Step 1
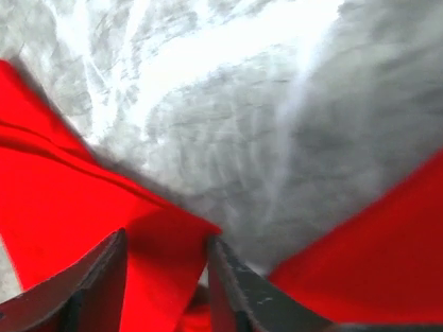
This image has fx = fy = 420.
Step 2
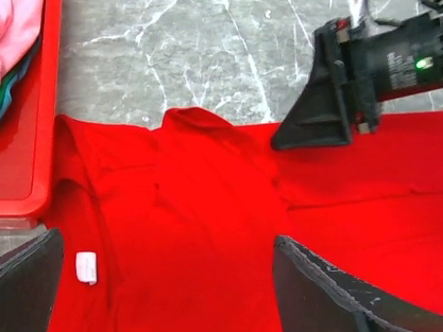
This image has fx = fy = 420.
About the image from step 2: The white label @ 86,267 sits 34.3 cm from the camera.
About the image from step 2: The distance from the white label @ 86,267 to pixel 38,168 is 9.6 cm.
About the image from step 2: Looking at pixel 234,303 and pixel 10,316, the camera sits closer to pixel 10,316.
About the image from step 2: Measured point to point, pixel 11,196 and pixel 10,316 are 30.1 cm apart.
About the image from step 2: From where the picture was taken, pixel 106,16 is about 50.9 cm away.
